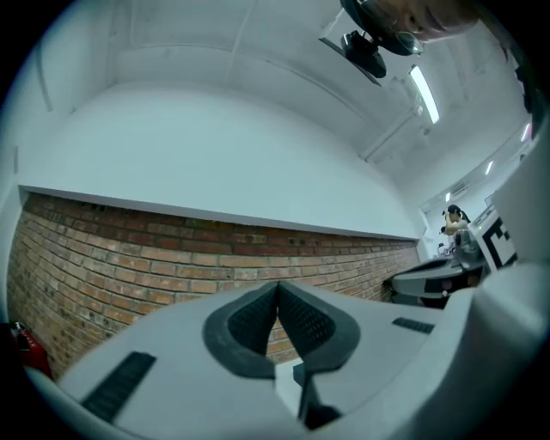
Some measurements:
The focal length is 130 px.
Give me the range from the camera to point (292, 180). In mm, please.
about 753 millimetres

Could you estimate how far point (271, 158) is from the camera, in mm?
about 765 millimetres

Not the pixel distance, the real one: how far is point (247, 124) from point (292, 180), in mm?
about 598 millimetres

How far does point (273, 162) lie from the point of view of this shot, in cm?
about 75.6 centimetres

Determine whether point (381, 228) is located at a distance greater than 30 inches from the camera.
yes

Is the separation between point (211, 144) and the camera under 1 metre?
yes

